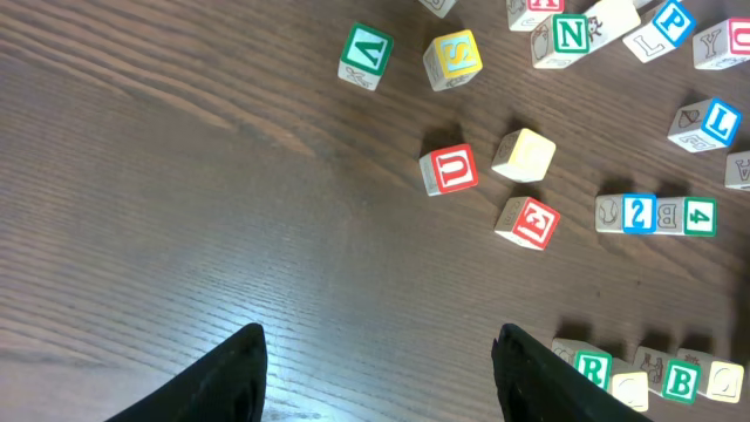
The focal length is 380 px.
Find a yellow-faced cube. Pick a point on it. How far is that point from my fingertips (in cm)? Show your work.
Where the fingertips would meet: pixel (373, 346), depth ≈ 9.5 cm
Yellow-faced cube: pixel (524, 154), depth ≈ 27.5 cm
Forward = object depth - fingertip depth = 27.5 - 9.5 = 18.0 cm
Right of the fingertips ≈ 10.7 cm
Down from the fingertips ≈ -7.5 cm
Total distance = sqrt(forward^2 + right^2 + down^2) = sqrt(18.0^2 + 10.7^2 + (-7.5)^2) = 22.2 cm
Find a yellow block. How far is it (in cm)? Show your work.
Position in the image: (457, 48)
Edges: (452, 34), (464, 74)
Apparent size = sqrt((464 - 452)^2 + (74 - 34)^2) = 42 px
Actual size ≈ 3.0 cm
Depth = focal length * actual size / apparent size = 380 * 3.0 / 42 = 27.1 cm
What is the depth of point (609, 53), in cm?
32.0
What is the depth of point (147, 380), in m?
0.26
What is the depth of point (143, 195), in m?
0.27
